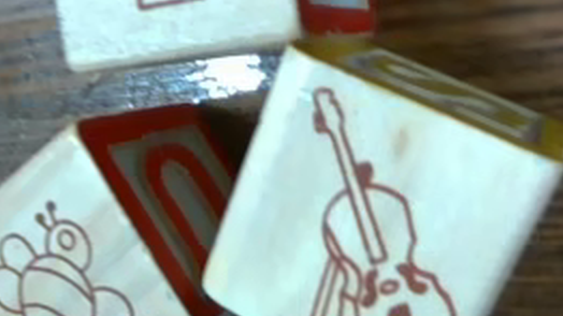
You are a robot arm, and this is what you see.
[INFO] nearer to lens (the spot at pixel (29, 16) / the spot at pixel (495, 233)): spot at pixel (495, 233)
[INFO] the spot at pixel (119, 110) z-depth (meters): 0.116
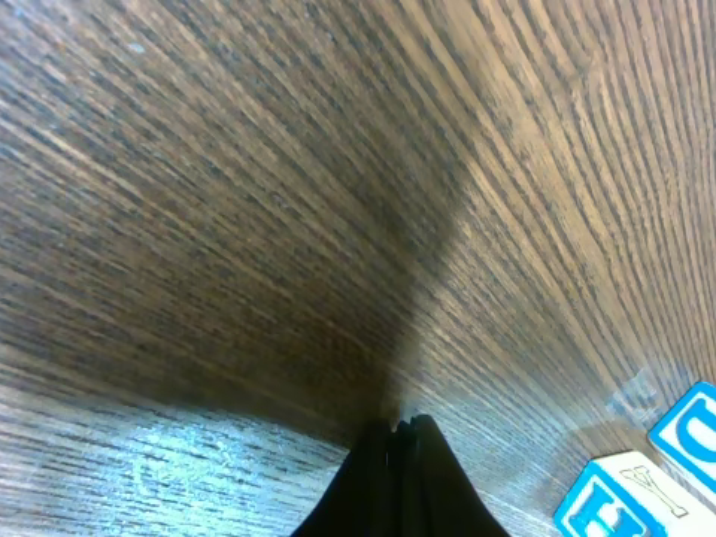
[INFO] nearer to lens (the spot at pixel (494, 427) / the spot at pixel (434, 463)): spot at pixel (434, 463)
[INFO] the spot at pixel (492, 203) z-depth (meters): 0.081
